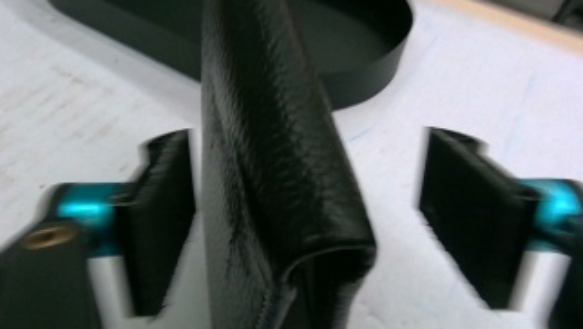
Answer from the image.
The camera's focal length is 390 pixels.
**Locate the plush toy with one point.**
plush toy not found

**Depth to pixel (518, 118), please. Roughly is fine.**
25 centimeters

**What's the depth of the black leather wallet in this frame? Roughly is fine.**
7 centimeters

